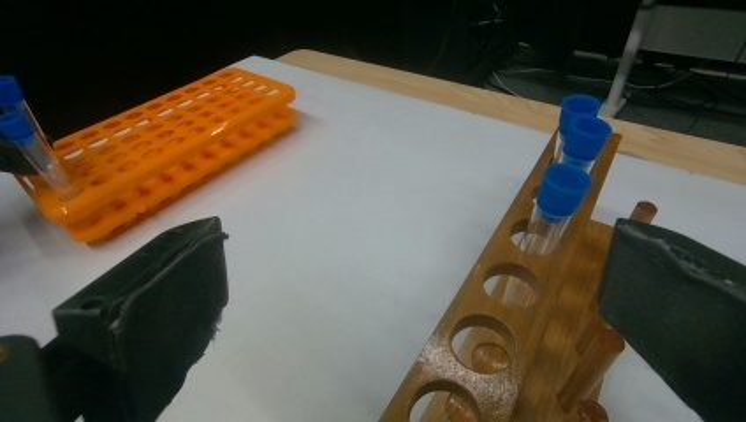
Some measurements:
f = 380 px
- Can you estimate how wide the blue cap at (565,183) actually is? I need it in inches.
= 0.6
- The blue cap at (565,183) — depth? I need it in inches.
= 5.5
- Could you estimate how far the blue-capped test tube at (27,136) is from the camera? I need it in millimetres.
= 256
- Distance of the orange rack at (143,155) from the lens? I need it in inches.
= 13.0
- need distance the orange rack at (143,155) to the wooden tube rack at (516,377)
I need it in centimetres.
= 33.7
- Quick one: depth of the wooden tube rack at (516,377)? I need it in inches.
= 5.0
